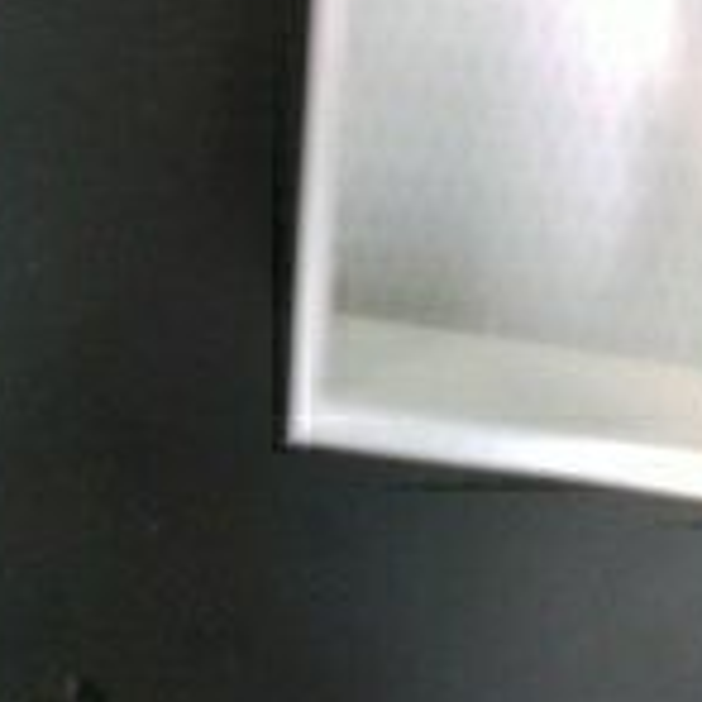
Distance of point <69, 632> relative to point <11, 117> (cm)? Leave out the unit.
7.3
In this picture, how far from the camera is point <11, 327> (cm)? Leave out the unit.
18.4
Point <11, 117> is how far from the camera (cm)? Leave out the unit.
17.8
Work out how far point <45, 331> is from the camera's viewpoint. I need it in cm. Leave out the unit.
18.5
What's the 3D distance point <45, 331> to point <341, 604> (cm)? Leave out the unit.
8.1
